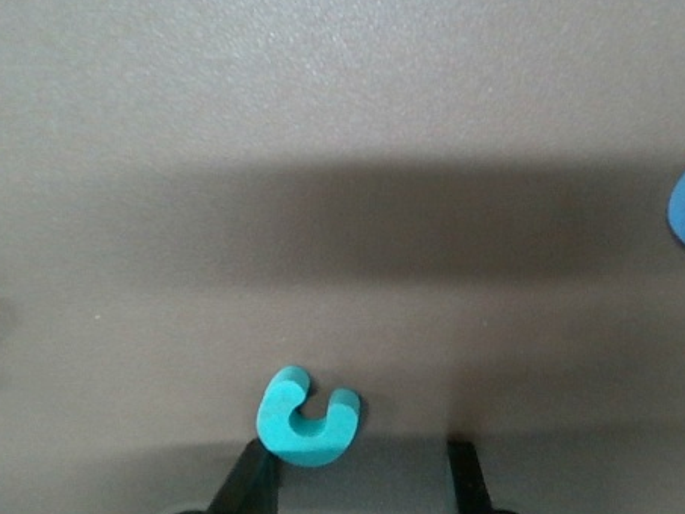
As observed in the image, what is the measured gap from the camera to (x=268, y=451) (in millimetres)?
155

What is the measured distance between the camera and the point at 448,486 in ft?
0.508

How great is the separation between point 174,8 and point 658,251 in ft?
0.412

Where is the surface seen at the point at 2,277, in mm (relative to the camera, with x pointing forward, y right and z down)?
(151, -83, 5)

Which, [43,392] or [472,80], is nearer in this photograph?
[472,80]

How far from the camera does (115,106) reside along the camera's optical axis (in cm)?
13.8

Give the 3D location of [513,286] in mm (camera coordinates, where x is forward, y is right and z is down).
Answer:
(141, 42, 7)

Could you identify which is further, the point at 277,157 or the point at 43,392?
the point at 43,392

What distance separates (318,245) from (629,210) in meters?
0.075

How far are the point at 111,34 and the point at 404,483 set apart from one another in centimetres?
13.2

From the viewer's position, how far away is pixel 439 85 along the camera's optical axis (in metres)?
0.130

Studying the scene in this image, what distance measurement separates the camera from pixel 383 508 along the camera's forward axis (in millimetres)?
161

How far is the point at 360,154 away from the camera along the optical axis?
0.446ft

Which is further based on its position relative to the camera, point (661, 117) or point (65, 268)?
point (65, 268)

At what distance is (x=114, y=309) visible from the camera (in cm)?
15.1

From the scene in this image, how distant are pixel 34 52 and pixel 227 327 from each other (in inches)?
3.00

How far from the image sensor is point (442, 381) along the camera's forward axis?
149 mm

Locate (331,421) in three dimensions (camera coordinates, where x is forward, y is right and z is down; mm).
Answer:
(147, -2, 41)

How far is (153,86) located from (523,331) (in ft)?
0.346

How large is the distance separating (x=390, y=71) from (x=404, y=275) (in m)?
0.048

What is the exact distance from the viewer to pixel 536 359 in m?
0.146
